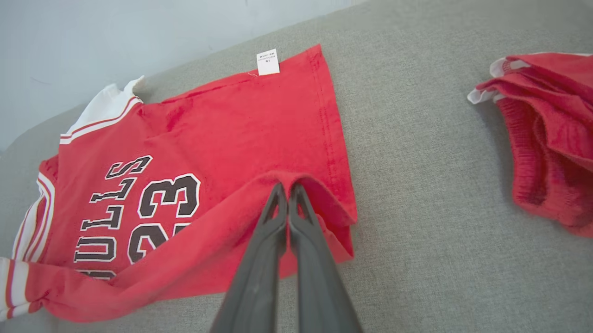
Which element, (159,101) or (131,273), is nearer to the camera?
(131,273)

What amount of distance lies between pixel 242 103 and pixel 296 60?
81 millimetres

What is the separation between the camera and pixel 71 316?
183 millimetres

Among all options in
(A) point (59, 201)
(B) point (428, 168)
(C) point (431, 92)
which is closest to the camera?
(B) point (428, 168)

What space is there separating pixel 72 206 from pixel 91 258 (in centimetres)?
8.0

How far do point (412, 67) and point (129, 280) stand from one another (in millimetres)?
324

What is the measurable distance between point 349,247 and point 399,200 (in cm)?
5.3

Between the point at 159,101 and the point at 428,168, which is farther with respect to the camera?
the point at 159,101

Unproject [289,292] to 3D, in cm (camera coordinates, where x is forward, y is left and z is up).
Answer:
(16.7, 0.5, -9.5)

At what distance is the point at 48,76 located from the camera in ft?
1.734

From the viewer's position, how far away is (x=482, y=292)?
14.6cm

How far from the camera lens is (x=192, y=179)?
0.227 m

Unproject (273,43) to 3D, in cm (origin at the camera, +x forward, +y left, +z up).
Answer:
(32.5, 3.3, 17.3)

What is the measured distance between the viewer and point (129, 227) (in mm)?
226

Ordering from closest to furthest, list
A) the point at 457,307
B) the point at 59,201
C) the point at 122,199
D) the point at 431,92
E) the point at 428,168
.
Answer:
the point at 457,307 < the point at 428,168 < the point at 431,92 < the point at 122,199 < the point at 59,201

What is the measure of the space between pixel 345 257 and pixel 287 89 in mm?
180

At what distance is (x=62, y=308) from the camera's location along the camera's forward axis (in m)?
0.181

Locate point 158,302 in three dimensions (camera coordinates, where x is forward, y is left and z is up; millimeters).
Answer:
(196, 121, -122)

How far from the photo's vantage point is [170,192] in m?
0.230

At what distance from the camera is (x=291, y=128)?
0.745 feet

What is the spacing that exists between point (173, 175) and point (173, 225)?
0.053 m

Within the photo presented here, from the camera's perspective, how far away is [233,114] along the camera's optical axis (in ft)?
0.845

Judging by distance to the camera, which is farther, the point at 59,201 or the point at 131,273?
the point at 59,201
